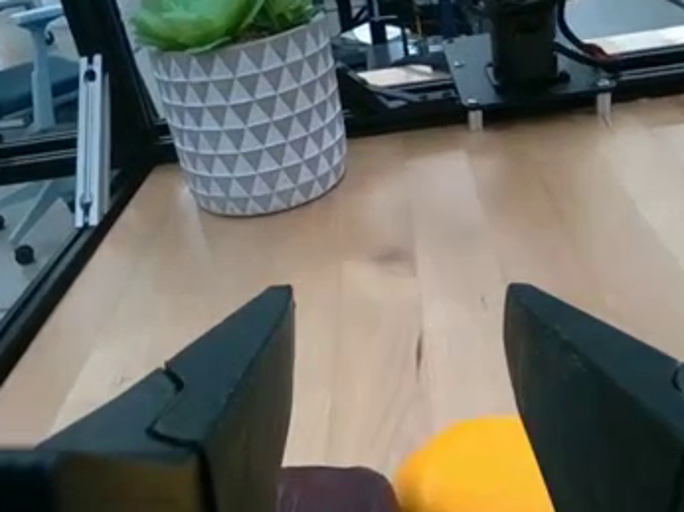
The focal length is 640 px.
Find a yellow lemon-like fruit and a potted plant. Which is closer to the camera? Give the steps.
Yellow lemon-like fruit: pixel (475, 503), depth ≈ 19.6 cm
Potted plant: pixel (234, 36), depth ≈ 42.8 cm
Compare the depths: 19.6 < 42.8
Closer to the camera: yellow lemon-like fruit
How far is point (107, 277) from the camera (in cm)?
43.2
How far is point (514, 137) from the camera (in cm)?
51.5
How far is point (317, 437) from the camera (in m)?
0.282
